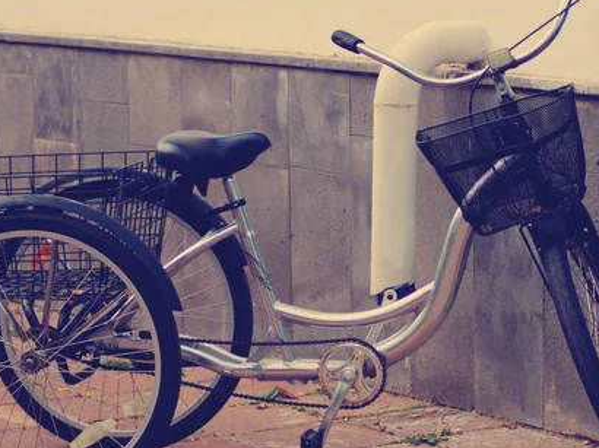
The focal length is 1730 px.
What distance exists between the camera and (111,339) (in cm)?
520

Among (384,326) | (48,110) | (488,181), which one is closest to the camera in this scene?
(488,181)

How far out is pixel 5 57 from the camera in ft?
28.1

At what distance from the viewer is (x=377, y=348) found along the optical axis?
528cm

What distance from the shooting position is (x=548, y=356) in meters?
6.01

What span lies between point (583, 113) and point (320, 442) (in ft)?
4.93

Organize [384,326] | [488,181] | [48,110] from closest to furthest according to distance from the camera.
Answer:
[488,181] → [384,326] → [48,110]

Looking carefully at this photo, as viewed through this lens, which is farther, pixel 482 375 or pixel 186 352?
pixel 482 375

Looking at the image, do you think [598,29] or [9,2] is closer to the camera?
[598,29]

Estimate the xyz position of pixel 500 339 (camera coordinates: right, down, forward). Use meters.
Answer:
(0.72, 0.41, 6.19)

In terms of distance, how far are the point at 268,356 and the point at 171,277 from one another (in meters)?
0.39

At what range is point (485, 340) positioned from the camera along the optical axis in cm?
625

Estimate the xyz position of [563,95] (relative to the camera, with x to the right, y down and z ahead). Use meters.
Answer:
(0.71, -0.35, 4.69)

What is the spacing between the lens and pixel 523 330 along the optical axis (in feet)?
20.0

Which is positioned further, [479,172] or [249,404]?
[249,404]

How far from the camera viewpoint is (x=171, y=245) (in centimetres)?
570

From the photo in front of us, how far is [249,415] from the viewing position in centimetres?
635

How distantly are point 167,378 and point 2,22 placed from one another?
13.5ft

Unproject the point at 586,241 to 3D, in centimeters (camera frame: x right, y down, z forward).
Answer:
(84, 5, 506)

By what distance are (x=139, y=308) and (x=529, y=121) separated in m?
1.27

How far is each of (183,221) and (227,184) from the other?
29 cm

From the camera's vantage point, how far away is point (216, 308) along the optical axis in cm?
659

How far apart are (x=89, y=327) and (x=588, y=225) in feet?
4.95
